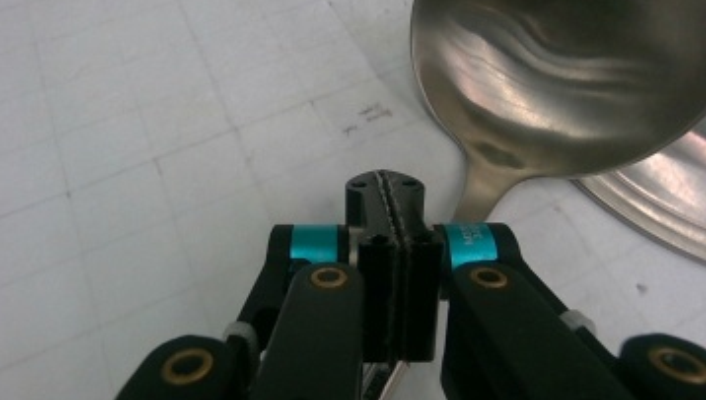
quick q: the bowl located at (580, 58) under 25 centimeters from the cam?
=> Yes.
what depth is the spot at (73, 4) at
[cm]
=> Around 14.0 centimeters.
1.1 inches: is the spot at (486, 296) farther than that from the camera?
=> Yes.
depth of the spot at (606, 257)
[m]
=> Around 0.113 meters.
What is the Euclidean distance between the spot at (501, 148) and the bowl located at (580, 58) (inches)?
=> Around 1.2 inches.
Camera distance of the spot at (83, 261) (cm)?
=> Around 10.6 centimeters.
